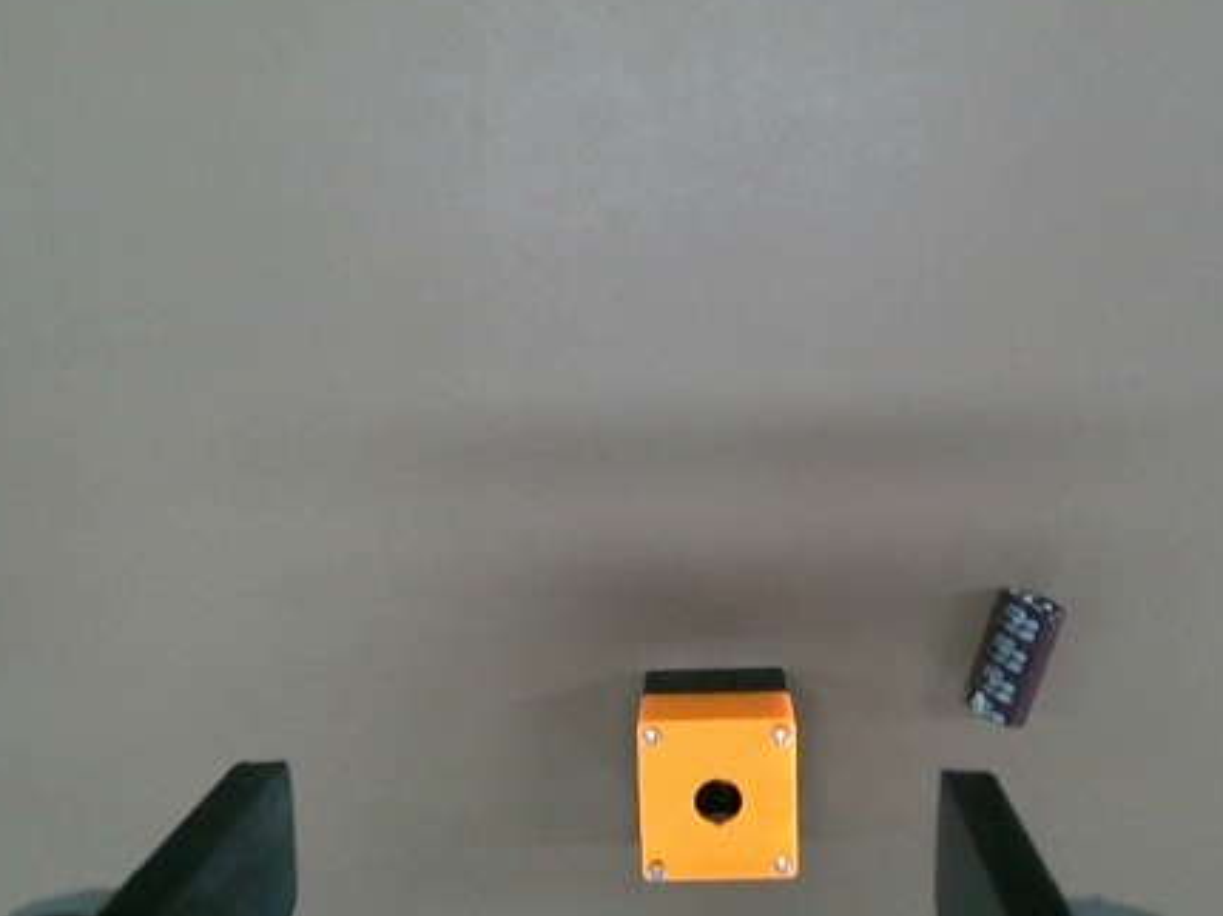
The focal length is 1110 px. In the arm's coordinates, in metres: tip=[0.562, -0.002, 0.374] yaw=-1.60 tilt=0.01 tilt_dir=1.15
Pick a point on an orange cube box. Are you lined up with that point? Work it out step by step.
Orange cube box: at (721, 726)
Spot straight below the gripper: (679, 434)
Error right in the picture ≈ 0.019 m
Error up in the picture ≈ -0.125 m
Picture right, in the arm's axes = (cos(yaw), sin(yaw)) = (cos(-1.60), sin(-1.60)) = (-0.029, -1.000)
Picture up, in the arm's axes = (-sin(yaw), cos(yaw)) = (1.000, -0.029)
Move = error right × picture right + error up × picture up = 0.019 × (-0.029, -1.000) + (-0.125) × (1.000, -0.029) = (-0.126, -0.015) m
Target = tip + move = (0.562, -0.002) + (-0.126, -0.015) = (0.436, -0.017) m
Length of the move = √((-0.126)² + (-0.015)²) = 0.127 m
Lined up (within 0.02 m)? 0.127 ≥ 0.02, so no
